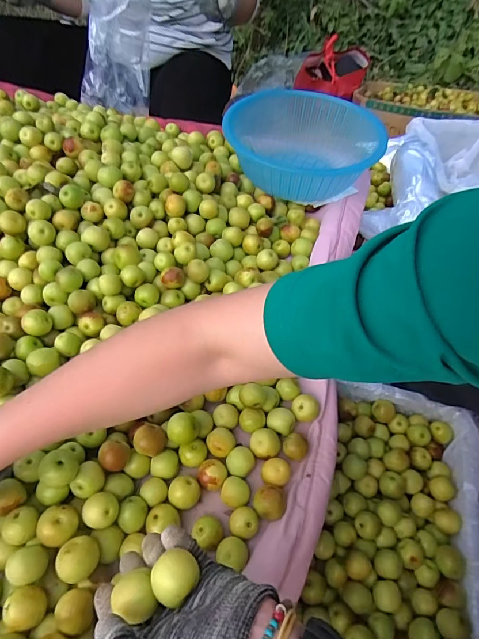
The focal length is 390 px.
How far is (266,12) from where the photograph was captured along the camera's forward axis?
1937 millimetres

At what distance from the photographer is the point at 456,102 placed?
5.450ft

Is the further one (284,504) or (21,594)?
(284,504)

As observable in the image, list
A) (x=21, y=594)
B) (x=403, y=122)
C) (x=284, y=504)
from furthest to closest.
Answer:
1. (x=403, y=122)
2. (x=284, y=504)
3. (x=21, y=594)

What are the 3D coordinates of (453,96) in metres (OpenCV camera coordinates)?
(0.931, -0.968, 1.705)

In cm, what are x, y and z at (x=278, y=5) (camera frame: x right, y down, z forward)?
(20.1, -160.3, 200.6)

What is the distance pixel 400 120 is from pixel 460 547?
1544 millimetres

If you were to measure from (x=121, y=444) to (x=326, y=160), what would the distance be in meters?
0.681

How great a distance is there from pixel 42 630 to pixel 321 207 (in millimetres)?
688

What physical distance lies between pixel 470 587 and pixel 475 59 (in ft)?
7.301

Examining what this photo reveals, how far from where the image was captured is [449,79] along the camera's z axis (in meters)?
1.889

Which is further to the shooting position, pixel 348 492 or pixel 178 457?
pixel 348 492

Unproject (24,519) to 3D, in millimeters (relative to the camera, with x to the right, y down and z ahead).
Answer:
(-195, 181, 356)

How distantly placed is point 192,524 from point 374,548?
0.275 m

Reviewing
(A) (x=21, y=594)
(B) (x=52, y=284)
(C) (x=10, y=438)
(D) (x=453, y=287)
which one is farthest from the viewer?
(B) (x=52, y=284)

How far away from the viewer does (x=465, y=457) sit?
1.970ft

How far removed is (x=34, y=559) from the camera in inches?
13.32

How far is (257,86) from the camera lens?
6.093 ft

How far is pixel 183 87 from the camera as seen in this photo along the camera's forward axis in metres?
1.212

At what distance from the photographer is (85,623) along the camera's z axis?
1.039 feet

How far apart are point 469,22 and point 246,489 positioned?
2351 mm

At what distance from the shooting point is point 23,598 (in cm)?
31.8

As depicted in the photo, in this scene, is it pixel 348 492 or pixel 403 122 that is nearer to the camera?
pixel 348 492
